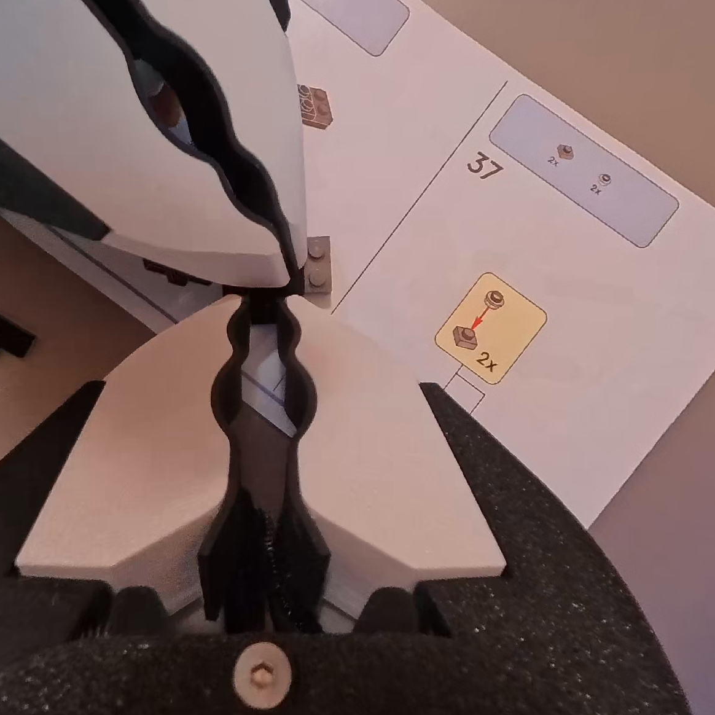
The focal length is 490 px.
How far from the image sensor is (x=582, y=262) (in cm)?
15.7

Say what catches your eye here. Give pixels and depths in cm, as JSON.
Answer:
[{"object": "small plate assembly", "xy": [319, 266], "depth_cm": 14.2}]

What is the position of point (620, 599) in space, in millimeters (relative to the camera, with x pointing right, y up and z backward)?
(31, -30, -70)

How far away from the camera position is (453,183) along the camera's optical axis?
152mm

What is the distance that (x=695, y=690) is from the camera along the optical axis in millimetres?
167

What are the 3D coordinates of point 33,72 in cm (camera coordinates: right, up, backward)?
(-5.1, 4.5, -6.8)

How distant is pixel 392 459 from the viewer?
0.083 meters

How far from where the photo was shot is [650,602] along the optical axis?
164 millimetres

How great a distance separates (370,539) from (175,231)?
0.225 feet

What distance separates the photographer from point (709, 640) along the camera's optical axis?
0.166 m

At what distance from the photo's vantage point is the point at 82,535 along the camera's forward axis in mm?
63

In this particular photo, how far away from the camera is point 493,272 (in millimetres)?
154

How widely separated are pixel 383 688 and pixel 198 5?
108mm

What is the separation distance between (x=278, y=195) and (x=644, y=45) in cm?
12.1

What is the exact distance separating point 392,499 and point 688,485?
12.5 cm
